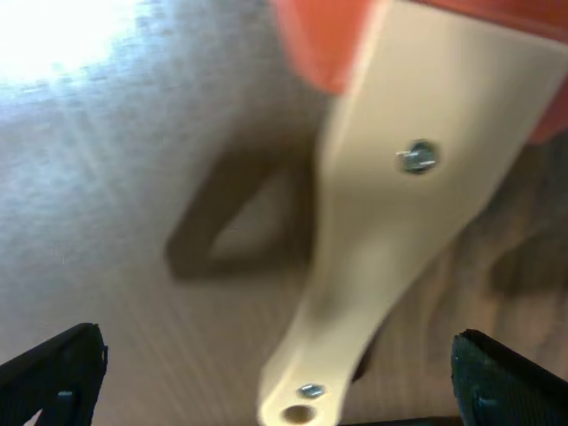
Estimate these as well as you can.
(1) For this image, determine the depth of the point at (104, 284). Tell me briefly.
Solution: Looking through the camera, the point at (104, 284) is about 11.5 cm away.
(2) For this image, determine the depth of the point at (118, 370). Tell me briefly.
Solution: Looking through the camera, the point at (118, 370) is about 13.7 cm away.
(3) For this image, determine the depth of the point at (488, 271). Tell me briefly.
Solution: Looking through the camera, the point at (488, 271) is about 10.6 cm away.
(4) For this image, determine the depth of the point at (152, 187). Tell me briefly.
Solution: Looking through the camera, the point at (152, 187) is about 9.6 cm away.
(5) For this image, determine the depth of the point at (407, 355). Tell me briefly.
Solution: Looking through the camera, the point at (407, 355) is about 12.6 cm away.
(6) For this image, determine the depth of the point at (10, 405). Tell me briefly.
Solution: Looking through the camera, the point at (10, 405) is about 6.4 cm away.
